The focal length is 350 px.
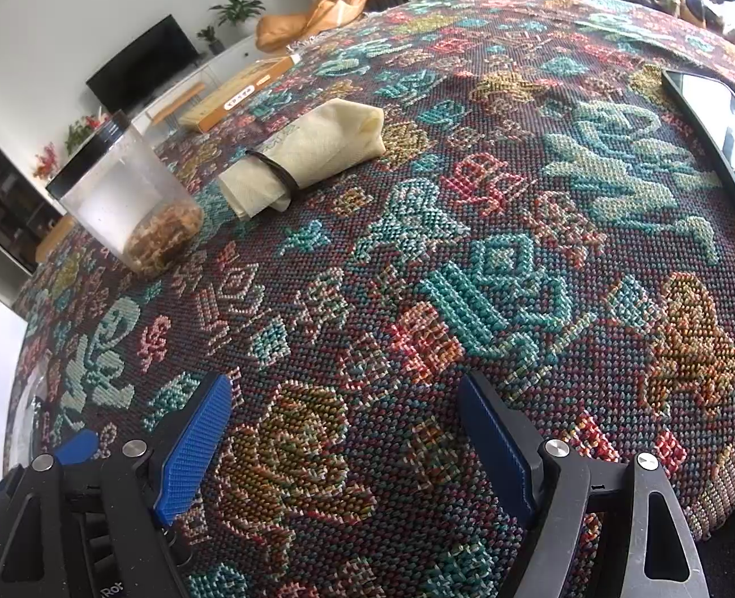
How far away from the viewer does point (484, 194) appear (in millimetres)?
172

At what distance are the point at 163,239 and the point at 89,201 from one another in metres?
0.070

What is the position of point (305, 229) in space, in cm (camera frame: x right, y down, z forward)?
(-3.8, -4.3, 20.9)

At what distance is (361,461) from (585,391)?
0.086m

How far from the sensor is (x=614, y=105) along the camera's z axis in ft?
0.564

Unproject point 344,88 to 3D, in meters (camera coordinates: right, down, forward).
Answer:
(-0.021, -0.220, 0.318)

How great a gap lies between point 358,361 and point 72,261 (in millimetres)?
513

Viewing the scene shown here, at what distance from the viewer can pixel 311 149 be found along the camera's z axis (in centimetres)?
20.9

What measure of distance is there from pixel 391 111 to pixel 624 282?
216 mm

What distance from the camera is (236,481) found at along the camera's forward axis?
13.2 centimetres

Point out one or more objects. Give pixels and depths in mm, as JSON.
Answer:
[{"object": "tablecloth", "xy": [458, 277], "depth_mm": 151}]

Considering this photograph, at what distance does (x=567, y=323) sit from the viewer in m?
0.120

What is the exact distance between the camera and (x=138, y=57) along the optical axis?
1813 millimetres

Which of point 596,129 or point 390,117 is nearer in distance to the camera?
point 596,129

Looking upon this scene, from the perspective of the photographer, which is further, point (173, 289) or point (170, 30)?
point (170, 30)

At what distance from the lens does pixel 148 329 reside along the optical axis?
21.7 cm

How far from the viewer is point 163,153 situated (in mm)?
461

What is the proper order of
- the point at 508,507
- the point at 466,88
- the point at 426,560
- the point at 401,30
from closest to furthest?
the point at 508,507, the point at 426,560, the point at 466,88, the point at 401,30
